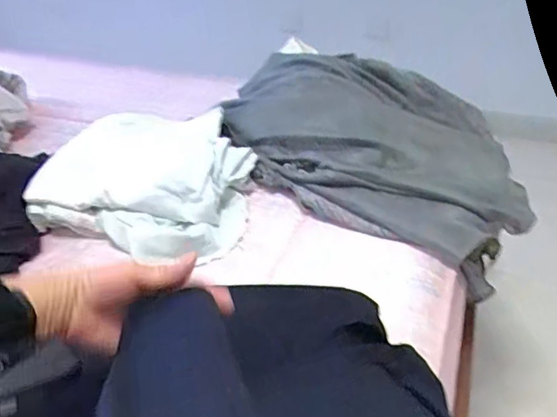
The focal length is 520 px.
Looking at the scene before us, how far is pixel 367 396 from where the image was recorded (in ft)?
1.633

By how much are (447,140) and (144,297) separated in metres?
0.567

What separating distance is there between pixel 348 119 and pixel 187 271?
456 millimetres

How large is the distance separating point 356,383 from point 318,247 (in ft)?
0.734

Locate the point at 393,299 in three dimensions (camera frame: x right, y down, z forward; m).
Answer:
(0.140, 0.111, 0.632)

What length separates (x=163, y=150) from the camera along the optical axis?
2.771ft

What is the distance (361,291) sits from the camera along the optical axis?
64.4cm

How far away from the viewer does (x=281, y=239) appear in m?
0.712

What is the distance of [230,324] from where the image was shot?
1.559 ft

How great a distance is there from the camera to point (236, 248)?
68.6 cm

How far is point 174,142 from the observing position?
843mm

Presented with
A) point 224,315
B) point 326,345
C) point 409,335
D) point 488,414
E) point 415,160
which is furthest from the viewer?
point 488,414

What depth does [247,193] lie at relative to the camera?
30.61 inches

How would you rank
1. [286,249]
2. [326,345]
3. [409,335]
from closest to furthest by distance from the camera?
[326,345]
[409,335]
[286,249]

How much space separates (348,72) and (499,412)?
846mm

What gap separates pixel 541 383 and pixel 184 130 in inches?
40.19

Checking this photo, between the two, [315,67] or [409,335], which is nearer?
[409,335]

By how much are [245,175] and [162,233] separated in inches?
6.20

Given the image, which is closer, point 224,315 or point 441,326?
point 224,315

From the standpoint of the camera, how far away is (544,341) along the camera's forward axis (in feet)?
4.133

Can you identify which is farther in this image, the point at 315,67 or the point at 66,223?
the point at 315,67

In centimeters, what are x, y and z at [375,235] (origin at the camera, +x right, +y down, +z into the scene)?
(13.1, 3.6, 70.5)

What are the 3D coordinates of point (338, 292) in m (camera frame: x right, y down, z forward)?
(0.070, 0.098, 0.606)
